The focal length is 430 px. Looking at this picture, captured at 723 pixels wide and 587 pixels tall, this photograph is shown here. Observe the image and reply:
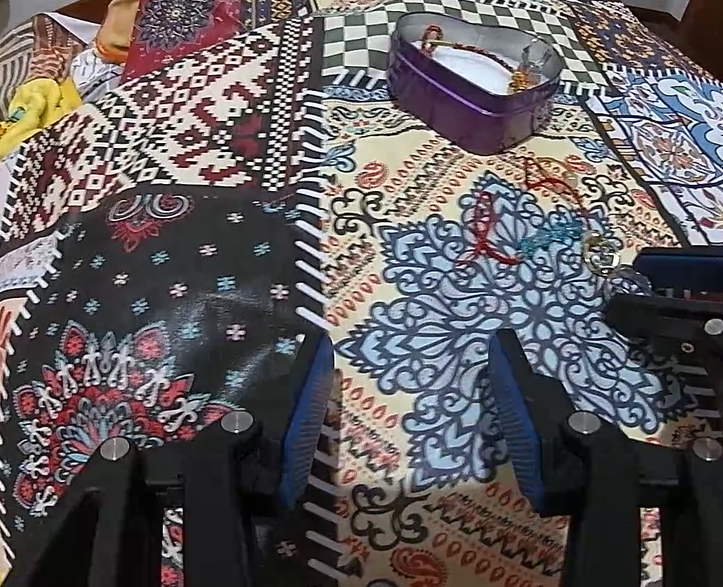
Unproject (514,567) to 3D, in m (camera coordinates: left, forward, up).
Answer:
(-0.040, 0.100, -0.082)

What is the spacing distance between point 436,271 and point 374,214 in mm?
39

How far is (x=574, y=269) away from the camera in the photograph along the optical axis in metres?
0.155

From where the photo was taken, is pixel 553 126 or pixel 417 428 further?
pixel 553 126

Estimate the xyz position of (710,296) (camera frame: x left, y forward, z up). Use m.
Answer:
(-0.136, 0.127, -0.007)

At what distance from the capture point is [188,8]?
0.418 metres

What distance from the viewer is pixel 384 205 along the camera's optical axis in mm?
184

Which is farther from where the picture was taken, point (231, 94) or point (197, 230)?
point (231, 94)

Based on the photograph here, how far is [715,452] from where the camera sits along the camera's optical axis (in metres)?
0.059

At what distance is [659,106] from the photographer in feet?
0.757

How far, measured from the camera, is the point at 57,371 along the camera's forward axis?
134 mm

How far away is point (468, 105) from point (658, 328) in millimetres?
126

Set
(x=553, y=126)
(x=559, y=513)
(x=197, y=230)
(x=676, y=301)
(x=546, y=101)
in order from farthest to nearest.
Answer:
1. (x=553, y=126)
2. (x=546, y=101)
3. (x=197, y=230)
4. (x=676, y=301)
5. (x=559, y=513)

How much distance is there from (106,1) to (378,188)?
2.776ft

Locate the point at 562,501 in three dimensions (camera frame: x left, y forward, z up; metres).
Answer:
(-0.035, 0.065, -0.040)

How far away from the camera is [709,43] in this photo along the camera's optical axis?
120.8cm

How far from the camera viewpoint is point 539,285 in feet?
0.495

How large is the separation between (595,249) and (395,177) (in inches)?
3.76

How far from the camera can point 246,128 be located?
215mm

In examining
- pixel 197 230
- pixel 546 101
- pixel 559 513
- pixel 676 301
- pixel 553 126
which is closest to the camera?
pixel 559 513

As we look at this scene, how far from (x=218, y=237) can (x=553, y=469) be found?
0.147 meters

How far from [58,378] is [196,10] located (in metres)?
0.485

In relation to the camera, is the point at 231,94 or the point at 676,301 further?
the point at 231,94
